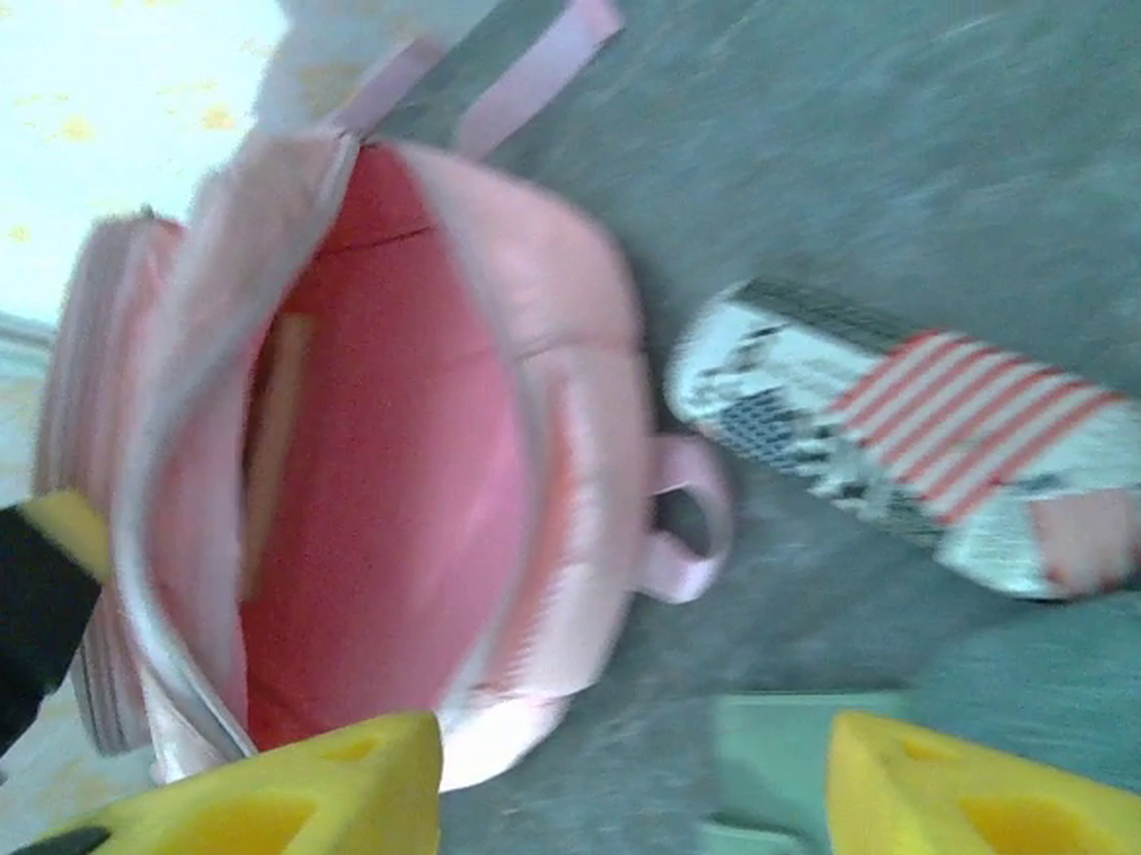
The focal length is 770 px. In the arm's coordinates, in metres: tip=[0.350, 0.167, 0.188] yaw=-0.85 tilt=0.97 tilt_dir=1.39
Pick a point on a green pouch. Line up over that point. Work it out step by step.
Green pouch: pixel (782, 791)
Spot straight below the gripper: (998, 700)
Offset right in the picture ≈ -0.076 m
Offset up in the picture ≈ -0.032 m
Picture right, in the arm's axes = (cos(yaw), sin(yaw)) = (cos(-0.85), sin(-0.85)) = (0.660, -0.751)
Picture up, in the arm's axes = (-sin(yaw), cos(yaw)) = (0.751, 0.660)
Move = offset right × picture right + offset up × picture up = -0.076 × (0.660, -0.751) + (-0.032) × (0.751, 0.660) = (-0.074, 0.036) m
Target = tip + move = (0.350, 0.167) + (-0.074, 0.036) = (0.276, 0.203) m
Distance to move = √((-0.074)² + 0.036²) = 0.082 m
Lined up to begin with (within 0.02 m)? 0.082 ≥ 0.02, so no
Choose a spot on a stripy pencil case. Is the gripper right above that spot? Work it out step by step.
Stripy pencil case: pixel (919, 459)
Spot straight below the gripper: (998, 700)
Offset right in the picture ≈ -0.012 m
Offset up in the picture ≈ 0.064 m
Picture right, in the arm's axes = (cos(yaw), sin(yaw)) = (cos(-0.85), sin(-0.85)) = (0.660, -0.751)
Picture up, in the arm's axes = (-sin(yaw), cos(yaw)) = (0.751, 0.660)
Move = offset right × picture right + offset up × picture up = -0.012 × (0.660, -0.751) + 0.064 × (0.751, 0.660) = (0.040, 0.051) m
Target = tip + move = (0.350, 0.167) + (0.040, 0.051) = (0.390, 0.218) m
Distance to move = √(0.040² + 0.051²) = 0.065 m
Lined up (within 0.02 m)? 0.065 ≥ 0.02, so no
